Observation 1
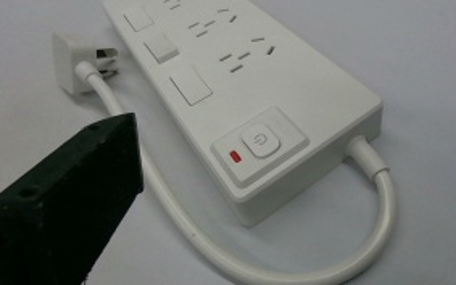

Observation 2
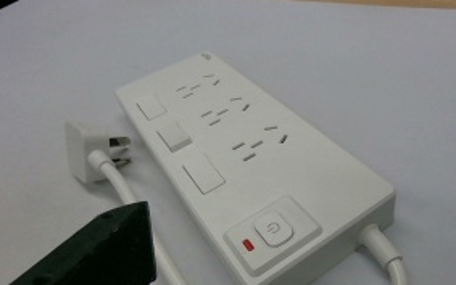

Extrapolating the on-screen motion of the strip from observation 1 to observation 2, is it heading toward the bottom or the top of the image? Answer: the bottom
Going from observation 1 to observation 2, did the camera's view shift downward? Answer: no
